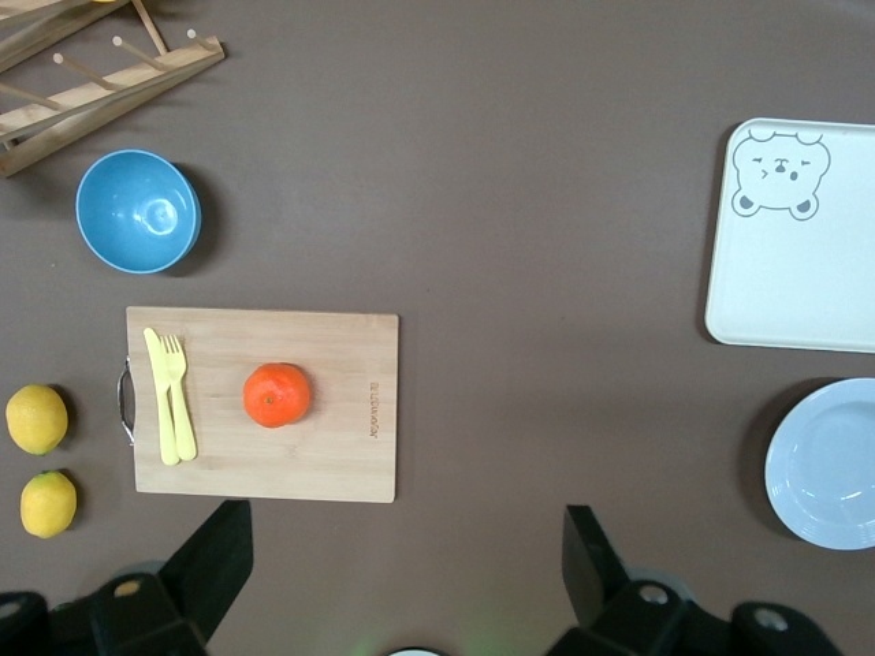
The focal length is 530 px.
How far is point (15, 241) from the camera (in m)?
0.639
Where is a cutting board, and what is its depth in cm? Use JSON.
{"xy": [341, 412], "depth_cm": 65.3}
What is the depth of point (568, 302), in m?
0.645
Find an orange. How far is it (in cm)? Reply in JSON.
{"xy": [279, 394], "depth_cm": 59.5}
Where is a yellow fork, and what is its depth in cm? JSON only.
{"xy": [181, 413], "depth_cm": 64.7}
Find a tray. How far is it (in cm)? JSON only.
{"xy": [793, 272], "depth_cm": 63.3}
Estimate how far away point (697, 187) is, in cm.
62.7
